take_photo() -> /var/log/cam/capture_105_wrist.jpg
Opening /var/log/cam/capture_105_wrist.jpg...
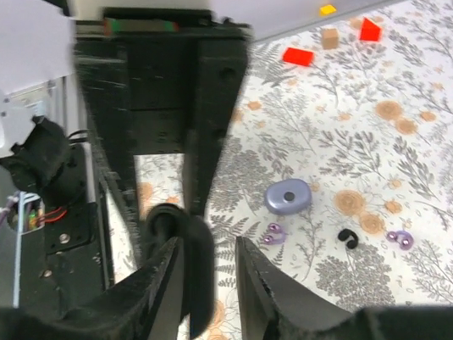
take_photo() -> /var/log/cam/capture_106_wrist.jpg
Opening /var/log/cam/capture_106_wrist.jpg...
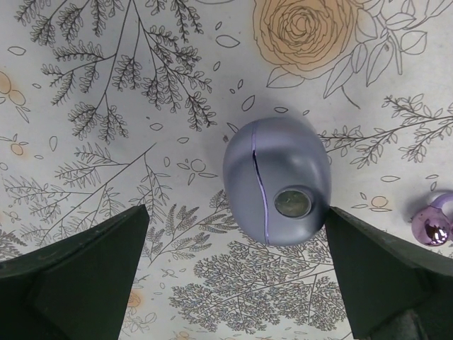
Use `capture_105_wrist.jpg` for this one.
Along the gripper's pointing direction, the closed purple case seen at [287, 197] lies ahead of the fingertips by 0.234 m.
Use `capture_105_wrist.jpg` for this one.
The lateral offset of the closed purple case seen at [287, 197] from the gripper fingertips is 0.102 m right.
